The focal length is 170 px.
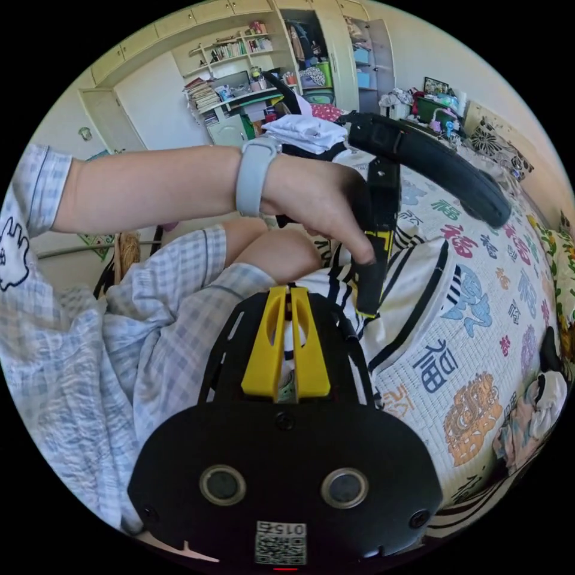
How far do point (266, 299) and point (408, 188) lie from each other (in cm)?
58.8

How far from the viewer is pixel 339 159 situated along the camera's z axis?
1.743 ft

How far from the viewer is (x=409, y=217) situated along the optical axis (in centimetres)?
32.5

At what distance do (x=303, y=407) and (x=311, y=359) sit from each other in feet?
0.080

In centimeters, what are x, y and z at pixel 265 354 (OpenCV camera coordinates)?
(-0.9, 2.8, 7.3)

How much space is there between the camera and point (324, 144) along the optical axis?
1.470 feet

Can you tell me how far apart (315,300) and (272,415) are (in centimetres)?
7.3

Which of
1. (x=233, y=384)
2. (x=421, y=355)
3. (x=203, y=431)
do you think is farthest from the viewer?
(x=421, y=355)

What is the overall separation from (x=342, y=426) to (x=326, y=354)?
1.33 inches

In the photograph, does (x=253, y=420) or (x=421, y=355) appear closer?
(x=253, y=420)

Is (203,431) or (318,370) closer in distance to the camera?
(203,431)

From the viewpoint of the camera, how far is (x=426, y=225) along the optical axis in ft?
0.990

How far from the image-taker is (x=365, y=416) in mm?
43

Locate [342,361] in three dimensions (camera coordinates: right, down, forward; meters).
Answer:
(0.026, 0.031, 0.068)

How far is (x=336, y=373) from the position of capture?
0.210ft

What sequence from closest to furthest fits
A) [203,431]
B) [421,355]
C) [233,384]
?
[203,431]
[233,384]
[421,355]

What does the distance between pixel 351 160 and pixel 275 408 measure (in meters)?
0.768

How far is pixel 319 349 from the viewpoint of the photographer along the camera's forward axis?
0.242 ft

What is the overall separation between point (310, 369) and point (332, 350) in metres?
0.015

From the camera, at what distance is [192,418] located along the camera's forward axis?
42mm

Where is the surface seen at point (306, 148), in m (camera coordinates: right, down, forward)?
(0.077, -0.524, 0.482)

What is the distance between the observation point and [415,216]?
322 mm

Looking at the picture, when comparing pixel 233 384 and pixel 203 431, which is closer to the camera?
pixel 203 431
